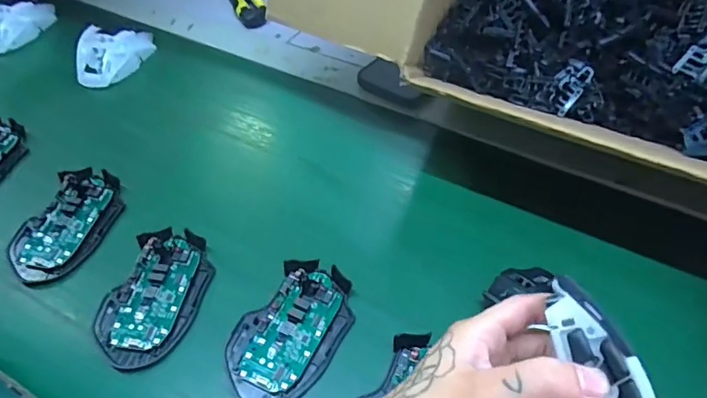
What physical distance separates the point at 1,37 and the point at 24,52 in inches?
1.17

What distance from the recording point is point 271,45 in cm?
64.4

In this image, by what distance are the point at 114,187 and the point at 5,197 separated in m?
0.10

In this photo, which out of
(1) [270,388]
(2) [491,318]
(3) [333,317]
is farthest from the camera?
(3) [333,317]

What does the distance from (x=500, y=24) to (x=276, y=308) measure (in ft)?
0.98

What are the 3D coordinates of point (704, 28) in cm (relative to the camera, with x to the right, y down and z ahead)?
(28.9, -13.9, 41.0)

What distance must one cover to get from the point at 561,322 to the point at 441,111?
32.3cm

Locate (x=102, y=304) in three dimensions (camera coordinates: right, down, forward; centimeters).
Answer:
(-19.9, 8.5, 39.5)

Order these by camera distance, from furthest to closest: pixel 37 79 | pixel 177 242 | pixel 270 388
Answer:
pixel 37 79
pixel 177 242
pixel 270 388

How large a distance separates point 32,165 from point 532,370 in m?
0.51

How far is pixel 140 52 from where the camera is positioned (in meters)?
0.61

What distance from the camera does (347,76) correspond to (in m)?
0.59

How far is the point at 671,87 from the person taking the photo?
16.25 inches

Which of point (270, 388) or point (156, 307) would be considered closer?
point (270, 388)

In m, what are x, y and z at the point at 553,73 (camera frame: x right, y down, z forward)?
(0.162, -0.101, 0.405)

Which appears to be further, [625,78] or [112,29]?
[112,29]

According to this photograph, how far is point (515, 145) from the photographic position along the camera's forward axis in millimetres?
492

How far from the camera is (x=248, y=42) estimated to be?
0.65 meters

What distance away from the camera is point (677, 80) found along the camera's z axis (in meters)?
0.41

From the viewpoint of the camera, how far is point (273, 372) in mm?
347

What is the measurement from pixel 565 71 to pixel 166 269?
1.179 ft

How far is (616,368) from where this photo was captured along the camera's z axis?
22.3 centimetres

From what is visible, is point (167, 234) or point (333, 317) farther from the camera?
point (167, 234)
